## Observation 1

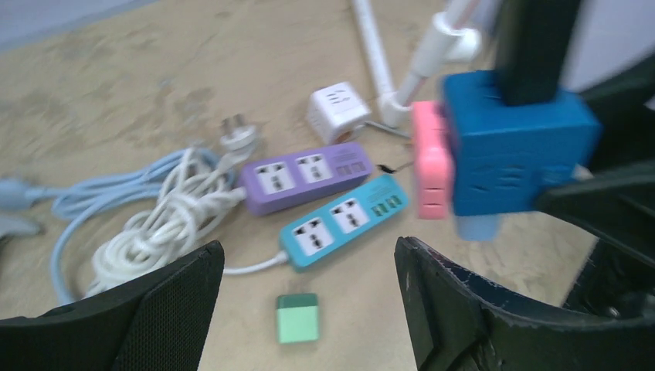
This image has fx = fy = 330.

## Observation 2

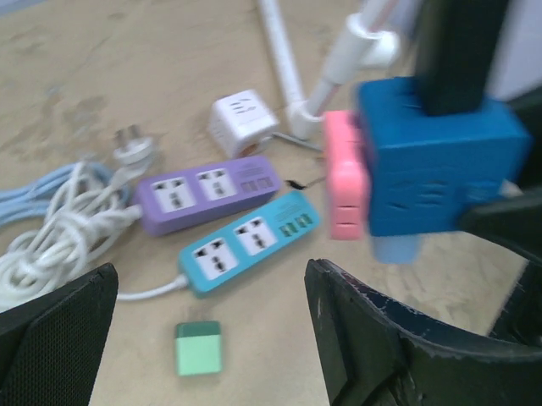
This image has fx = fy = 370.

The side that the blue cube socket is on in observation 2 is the right.
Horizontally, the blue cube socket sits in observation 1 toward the right.
